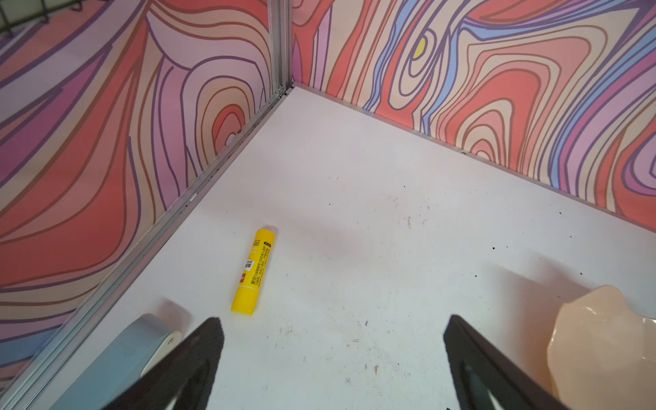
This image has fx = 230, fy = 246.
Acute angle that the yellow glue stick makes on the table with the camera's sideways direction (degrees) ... 80
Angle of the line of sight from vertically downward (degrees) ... 33
